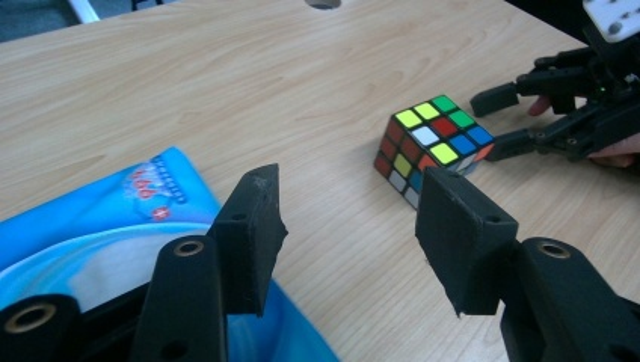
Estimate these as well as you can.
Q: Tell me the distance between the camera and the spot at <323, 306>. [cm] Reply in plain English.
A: The spot at <323, 306> sits 21.0 cm from the camera.
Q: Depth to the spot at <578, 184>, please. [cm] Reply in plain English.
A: The distance between the lens and the spot at <578, 184> is 29.1 cm.
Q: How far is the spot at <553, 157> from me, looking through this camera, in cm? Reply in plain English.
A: The camera sees the spot at <553, 157> at a depth of 30.6 cm.
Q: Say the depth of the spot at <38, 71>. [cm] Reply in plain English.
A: The camera sees the spot at <38, 71> at a depth of 30.9 cm.
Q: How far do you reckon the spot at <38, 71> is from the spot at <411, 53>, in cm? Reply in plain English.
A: Straight-line distance, the spot at <38, 71> to the spot at <411, 53>: 38.4 cm.
